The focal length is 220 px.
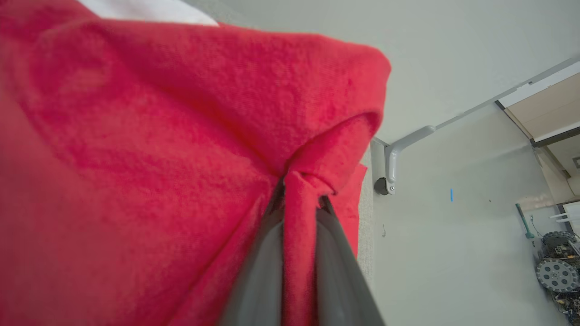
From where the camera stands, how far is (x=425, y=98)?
63.9 centimetres

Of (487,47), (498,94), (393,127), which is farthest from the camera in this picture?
(393,127)

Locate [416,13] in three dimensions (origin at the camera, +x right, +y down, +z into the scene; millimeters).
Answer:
(269, -316, 464)

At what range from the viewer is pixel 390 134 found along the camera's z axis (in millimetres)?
784

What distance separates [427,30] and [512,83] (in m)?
0.294

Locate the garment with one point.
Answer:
[158,136]

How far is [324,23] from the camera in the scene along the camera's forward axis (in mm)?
512

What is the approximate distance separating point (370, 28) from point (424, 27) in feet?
0.383

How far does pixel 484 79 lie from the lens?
0.558m

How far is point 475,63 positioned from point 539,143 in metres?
3.845

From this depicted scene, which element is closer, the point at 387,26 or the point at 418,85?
the point at 387,26

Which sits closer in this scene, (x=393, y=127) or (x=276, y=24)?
(x=276, y=24)

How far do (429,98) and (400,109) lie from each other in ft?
0.266

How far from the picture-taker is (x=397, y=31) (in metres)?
0.501

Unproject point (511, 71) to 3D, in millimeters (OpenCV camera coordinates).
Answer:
(549, -222, 528)

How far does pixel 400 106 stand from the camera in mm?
675

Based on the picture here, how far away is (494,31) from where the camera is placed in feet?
1.520

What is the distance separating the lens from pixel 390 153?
2.664ft
